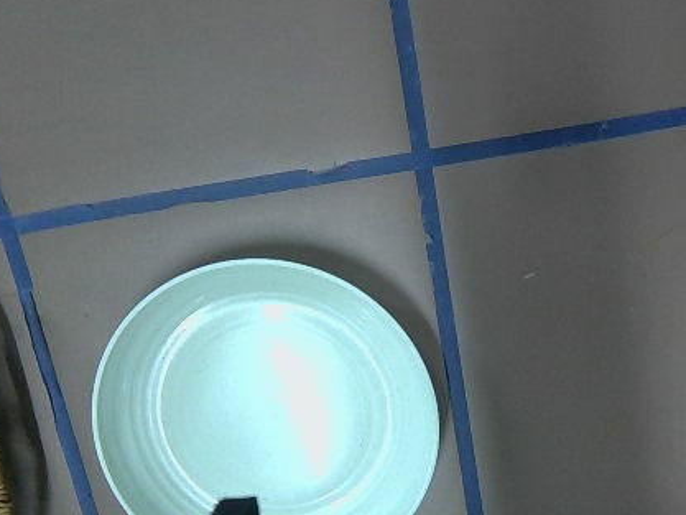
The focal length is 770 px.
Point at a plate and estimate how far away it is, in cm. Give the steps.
Location: (260, 379)
Edges: (99, 370), (433, 466)
Size in pixels = √((433 - 99)² + (466 - 370)²) = 348 px
True size ≈ 19.6 cm
Distance = focal length · true size / size in pixels = 770 · 19.6 / 348 = 43.4 cm
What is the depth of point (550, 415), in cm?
46.0
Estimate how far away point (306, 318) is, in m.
0.439
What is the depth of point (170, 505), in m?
0.461
